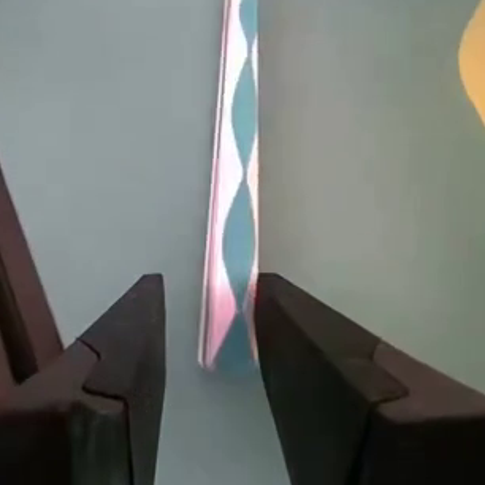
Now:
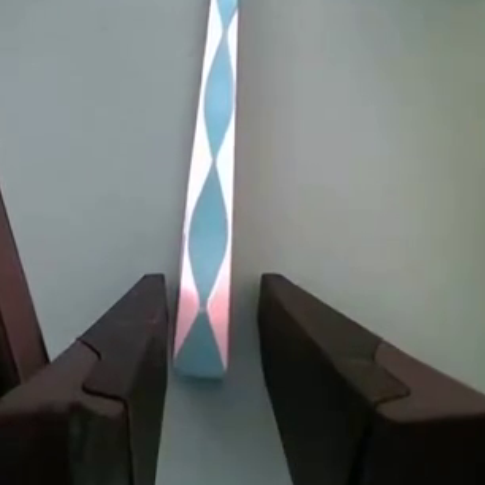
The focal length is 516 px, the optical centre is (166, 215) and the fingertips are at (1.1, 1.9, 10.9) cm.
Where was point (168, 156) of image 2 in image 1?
[182, 169]
